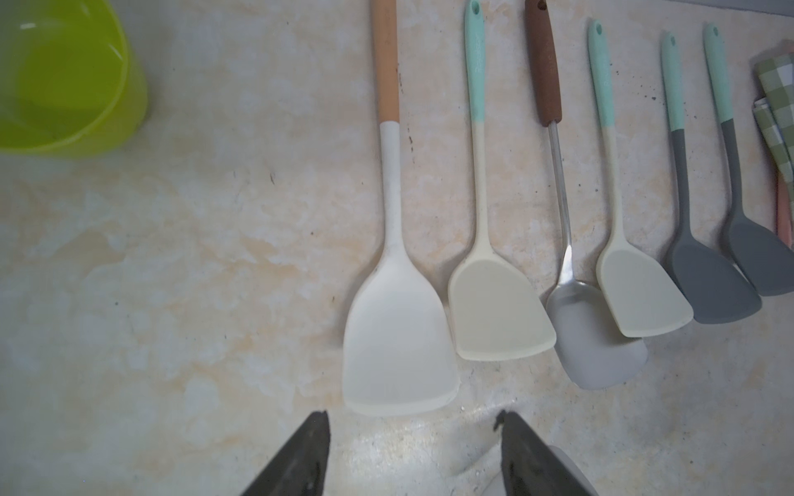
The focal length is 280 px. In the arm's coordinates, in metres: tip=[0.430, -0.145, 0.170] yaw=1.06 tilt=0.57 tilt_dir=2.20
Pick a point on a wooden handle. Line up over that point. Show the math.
Wooden handle: at (544, 56)
Spot straight below the gripper: (363, 335)
Offset right in the image: about 0.174 m
Offset up in the image: about 0.246 m
Image right, in the arm's axes = (cos(yaw), sin(yaw)) = (cos(1.06), sin(1.06)) = (0.489, 0.872)
Image up, in the arm's axes = (-sin(yaw), cos(yaw)) = (-0.872, 0.489)
Move = offset right * image right + offset up * image up = 0.174 * (0.489, 0.872) + 0.246 * (-0.872, 0.489) = (-0.129, 0.272) m
Goal = tip + move = (0.430, -0.145) + (-0.129, 0.272) = (0.301, 0.127) m
Length of the move = sqrt((-0.129)^2 + 0.272^2) = 0.301 m
Lined up to begin with (within 0.02 m)? 0.301 >= 0.02, so no
